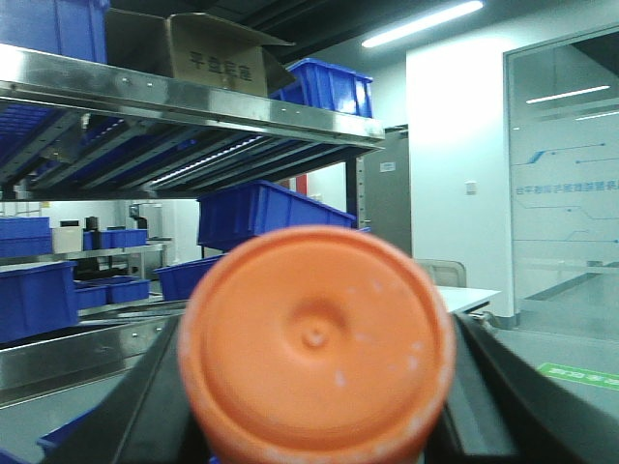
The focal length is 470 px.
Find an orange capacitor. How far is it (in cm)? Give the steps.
Position in the image: (314, 349)
Endpoints: (178, 344), (456, 344)
Size in the image = 456 - 178 = 278 px
Real size ≈ 4.8 cm
Depth = focal length × real size / size in the image = 470 × 4.8 / 278 = 8.1 cm
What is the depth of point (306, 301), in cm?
8.5
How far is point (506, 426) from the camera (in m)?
0.08
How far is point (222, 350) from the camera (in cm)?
8.0
